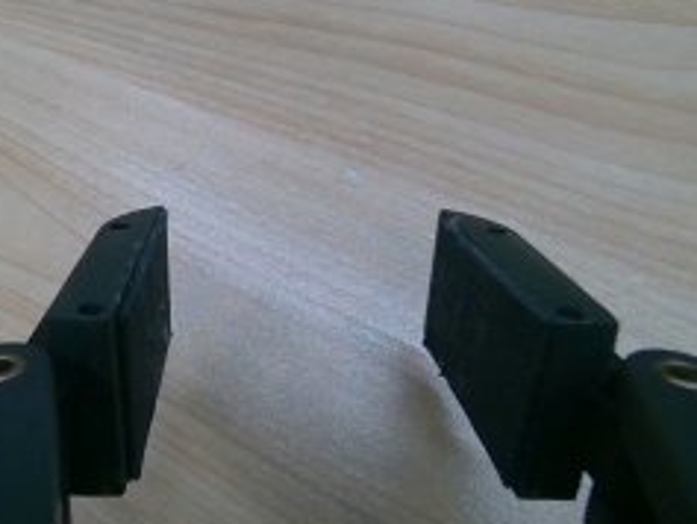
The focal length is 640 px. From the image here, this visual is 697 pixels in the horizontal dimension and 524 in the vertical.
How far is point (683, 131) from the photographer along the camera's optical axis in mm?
150

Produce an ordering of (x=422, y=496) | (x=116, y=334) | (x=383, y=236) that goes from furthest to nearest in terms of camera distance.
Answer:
(x=383, y=236)
(x=422, y=496)
(x=116, y=334)

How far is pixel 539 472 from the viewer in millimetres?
79

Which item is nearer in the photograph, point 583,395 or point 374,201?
point 583,395

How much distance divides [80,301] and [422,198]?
84mm

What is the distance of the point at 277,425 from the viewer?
4.38 inches

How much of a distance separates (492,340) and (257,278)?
0.056m

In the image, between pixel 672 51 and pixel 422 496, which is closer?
pixel 422 496

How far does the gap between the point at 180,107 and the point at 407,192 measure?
5.7 cm

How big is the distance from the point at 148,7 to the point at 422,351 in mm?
118

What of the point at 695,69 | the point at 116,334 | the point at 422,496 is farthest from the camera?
the point at 695,69

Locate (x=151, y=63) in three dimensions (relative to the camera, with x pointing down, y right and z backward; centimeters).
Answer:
(-5.0, -5.0, -15.5)

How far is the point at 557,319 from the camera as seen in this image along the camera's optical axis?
2.86 inches

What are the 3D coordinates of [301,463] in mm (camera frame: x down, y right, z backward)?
(34, -8, -108)

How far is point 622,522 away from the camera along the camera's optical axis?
6.8cm

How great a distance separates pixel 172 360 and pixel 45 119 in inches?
2.83

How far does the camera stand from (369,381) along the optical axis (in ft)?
0.382

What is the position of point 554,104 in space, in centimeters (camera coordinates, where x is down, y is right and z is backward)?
(-3.6, 4.6, -15.2)

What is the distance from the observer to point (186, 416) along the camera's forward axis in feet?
0.363

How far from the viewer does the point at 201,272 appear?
125mm

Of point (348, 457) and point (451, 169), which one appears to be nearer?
point (348, 457)

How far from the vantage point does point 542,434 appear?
0.077 meters

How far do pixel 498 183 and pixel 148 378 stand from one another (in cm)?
8.8
